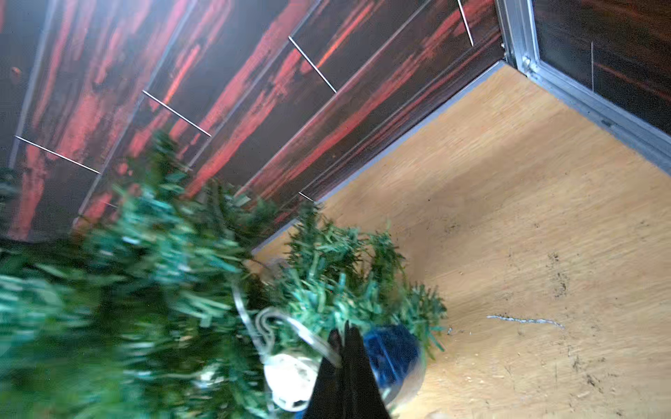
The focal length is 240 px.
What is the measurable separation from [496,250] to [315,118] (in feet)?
1.207

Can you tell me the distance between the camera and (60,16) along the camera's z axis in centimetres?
31.2

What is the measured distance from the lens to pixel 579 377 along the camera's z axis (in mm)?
207

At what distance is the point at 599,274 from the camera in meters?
0.226

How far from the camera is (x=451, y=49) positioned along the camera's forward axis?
40.5 cm

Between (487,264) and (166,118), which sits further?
(166,118)

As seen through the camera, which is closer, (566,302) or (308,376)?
(308,376)

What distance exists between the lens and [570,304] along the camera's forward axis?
0.754ft

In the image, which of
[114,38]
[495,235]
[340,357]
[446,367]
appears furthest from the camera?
[114,38]

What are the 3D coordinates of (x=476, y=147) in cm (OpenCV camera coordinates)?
(21.7, -8.9, 37.1)

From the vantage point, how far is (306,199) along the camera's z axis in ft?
2.059

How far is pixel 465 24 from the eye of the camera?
1.254 feet

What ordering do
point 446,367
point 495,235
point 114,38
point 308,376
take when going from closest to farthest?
1. point 308,376
2. point 446,367
3. point 495,235
4. point 114,38

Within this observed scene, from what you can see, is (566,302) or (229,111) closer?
(566,302)

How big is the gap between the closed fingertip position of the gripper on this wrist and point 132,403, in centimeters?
11.1

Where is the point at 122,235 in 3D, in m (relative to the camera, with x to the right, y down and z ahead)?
(-0.116, 0.014, 0.125)

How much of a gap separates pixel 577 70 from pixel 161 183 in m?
0.527

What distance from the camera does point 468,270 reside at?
0.994 feet

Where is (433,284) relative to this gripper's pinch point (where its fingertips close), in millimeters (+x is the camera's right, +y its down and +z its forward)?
(129, 48, 230)

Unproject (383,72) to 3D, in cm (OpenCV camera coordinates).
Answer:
(7.9, -22.5, 41.9)

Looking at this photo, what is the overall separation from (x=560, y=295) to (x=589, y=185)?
0.396ft

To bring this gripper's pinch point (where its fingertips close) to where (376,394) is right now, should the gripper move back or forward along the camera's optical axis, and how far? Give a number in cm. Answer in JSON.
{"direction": "back", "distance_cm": 3.1}

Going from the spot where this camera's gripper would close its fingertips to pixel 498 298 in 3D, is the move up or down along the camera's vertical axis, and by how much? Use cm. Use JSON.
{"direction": "down", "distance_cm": 4.7}

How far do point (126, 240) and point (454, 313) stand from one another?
0.325m

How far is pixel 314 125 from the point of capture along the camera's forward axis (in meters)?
0.476

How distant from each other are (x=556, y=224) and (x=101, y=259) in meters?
0.394

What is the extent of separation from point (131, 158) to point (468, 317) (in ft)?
2.117
